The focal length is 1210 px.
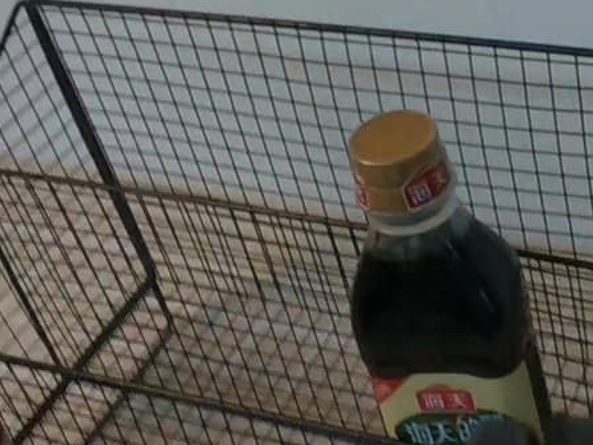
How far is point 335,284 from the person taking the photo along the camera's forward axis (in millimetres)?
797

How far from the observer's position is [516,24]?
681mm

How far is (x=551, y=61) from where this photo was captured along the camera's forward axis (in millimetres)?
672

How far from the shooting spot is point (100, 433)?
0.742m

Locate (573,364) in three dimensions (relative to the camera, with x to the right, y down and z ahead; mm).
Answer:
(158, 82, 683)

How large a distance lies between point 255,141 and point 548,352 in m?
0.272

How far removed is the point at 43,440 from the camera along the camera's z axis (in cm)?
75.4

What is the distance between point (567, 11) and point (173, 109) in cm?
32.9

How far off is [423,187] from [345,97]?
35.8 cm

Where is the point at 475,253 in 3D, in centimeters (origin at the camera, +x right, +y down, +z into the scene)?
(6.5, 1.2, 44.0)

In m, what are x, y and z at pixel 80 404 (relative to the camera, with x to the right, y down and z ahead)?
(-0.129, 0.111, 0.770)

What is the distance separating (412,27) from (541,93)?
0.292ft

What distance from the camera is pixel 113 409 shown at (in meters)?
0.755

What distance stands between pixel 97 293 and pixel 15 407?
0.101 metres

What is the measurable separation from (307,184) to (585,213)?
213 millimetres

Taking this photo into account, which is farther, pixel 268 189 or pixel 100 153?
pixel 268 189

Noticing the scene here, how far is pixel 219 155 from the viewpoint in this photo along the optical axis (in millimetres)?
898

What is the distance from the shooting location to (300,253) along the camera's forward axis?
0.830m

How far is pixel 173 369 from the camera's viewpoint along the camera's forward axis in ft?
2.540
